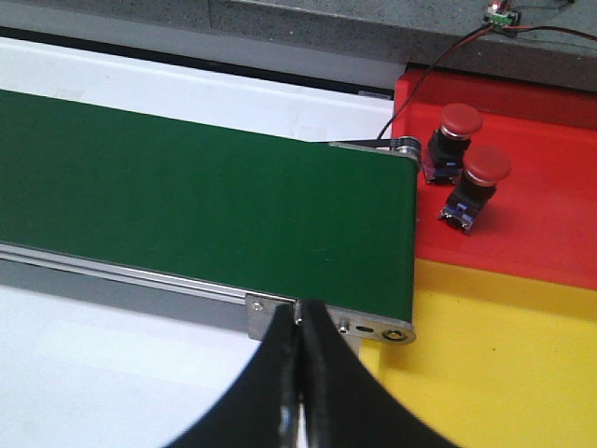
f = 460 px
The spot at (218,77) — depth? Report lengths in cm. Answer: About 55.3 cm from the camera.
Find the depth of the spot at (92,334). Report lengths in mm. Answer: Estimated at 355 mm.
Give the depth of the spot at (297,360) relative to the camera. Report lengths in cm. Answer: I'd say 8.7 cm.
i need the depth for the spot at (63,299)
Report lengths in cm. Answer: About 37.2 cm.
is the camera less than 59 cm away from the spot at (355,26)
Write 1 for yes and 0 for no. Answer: 1
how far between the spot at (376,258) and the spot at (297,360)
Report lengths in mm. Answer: Somewhere around 244 mm.
